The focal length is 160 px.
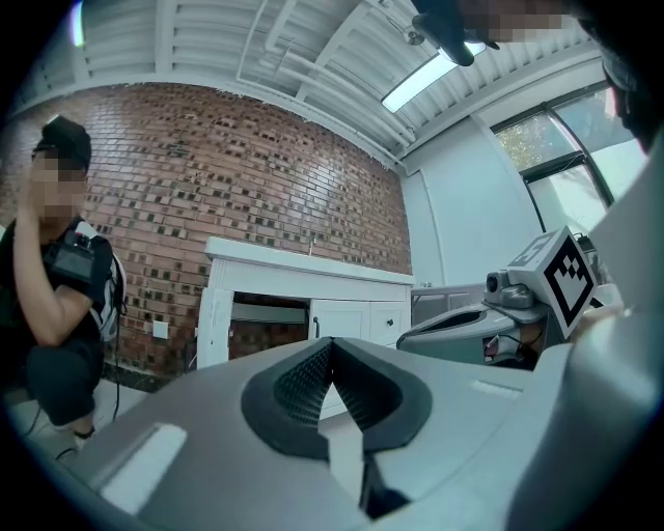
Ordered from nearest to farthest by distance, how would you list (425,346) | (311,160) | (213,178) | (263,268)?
(425,346) < (263,268) < (213,178) < (311,160)

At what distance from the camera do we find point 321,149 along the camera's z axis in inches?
53.67

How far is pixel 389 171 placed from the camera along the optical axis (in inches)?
80.90

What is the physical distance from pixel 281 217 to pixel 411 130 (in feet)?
7.648

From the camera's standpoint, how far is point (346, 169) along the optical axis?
1507mm

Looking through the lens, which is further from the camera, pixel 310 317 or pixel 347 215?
pixel 347 215

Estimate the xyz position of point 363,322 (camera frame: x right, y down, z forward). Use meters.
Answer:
(0.135, 0.259, 0.660)

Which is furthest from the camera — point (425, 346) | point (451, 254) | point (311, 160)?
point (451, 254)

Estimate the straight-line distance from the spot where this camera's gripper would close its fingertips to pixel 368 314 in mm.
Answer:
621

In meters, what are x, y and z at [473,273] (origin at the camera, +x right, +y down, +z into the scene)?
(1.405, 0.097, 1.254)

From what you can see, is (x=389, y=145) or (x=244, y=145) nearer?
(x=244, y=145)

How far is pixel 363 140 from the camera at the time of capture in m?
1.740

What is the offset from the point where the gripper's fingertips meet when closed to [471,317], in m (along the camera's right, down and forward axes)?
(0.131, 0.001, 0.013)

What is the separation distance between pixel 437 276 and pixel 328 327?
5.128ft

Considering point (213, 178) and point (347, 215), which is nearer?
point (213, 178)

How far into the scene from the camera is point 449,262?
147.1 centimetres

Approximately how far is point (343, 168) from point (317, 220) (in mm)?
760

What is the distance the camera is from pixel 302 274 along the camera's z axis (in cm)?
55.1

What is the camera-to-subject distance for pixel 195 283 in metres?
0.682

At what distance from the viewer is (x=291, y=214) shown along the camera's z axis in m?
1.077

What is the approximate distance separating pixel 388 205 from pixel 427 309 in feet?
4.249

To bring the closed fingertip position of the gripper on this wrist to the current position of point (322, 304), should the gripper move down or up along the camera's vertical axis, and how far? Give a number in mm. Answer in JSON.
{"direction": "down", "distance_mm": 100}

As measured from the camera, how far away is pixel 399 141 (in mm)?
1774

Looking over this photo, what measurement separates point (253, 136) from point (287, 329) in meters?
1.497

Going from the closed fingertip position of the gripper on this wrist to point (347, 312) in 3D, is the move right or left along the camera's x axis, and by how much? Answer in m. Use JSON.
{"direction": "right", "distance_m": 0.050}

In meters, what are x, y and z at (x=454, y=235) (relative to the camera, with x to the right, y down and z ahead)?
(1.338, -0.305, 1.453)

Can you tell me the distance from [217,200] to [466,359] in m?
1.182
